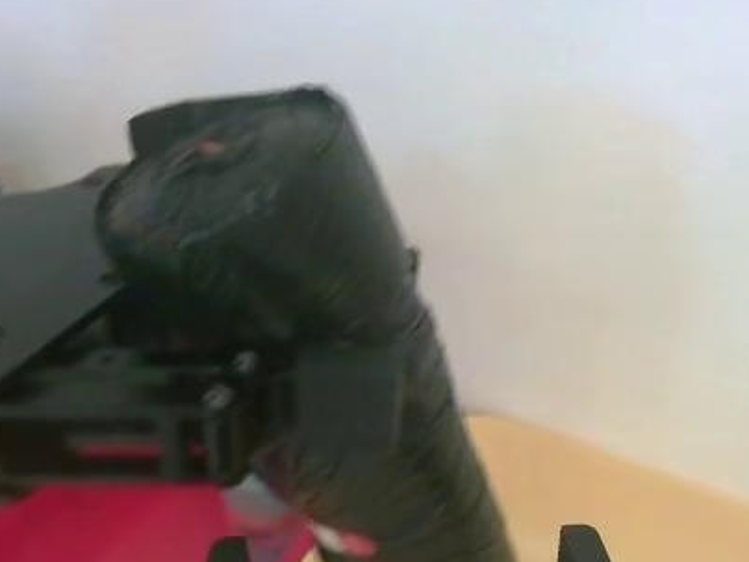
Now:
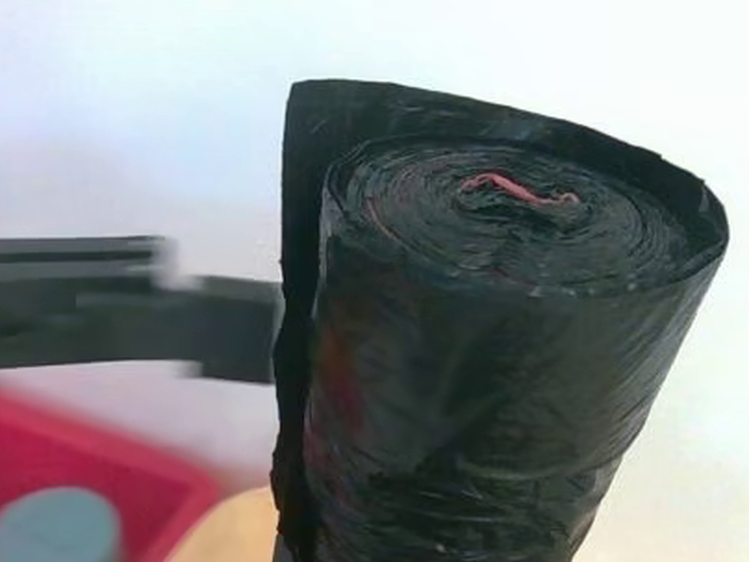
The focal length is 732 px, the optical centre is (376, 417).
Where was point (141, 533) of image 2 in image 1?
hidden
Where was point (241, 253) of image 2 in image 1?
[435, 204]
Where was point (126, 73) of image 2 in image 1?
[341, 45]
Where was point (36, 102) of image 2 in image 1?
[259, 77]
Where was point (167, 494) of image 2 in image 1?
hidden
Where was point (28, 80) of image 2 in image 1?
[254, 57]
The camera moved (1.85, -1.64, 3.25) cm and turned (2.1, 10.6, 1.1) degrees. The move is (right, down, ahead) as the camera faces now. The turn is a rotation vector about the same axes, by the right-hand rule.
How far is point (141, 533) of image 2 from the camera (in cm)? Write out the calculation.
In image 1: hidden, so can't triangulate
Depth ≈ 37.0 cm
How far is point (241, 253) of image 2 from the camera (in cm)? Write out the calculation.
In image 1: (435, 204)
Lens distortion: small
Without the rotation = (435, 204) rotated by (-2.1, -10.6, -1.1) degrees = (295, 233)
Disparity in x = 295 - 241 = 54 px
Pixels from centre = 295 - 376 = -81 px
Depth = (focal length · move right - pixels from centre · move ahead) / disparity = (732 · 1.85 - (-81) · 3.25) / 54 = (1354.2 - (-263.25)) / 54 = 1617.45 / 54 = 30.0 cm
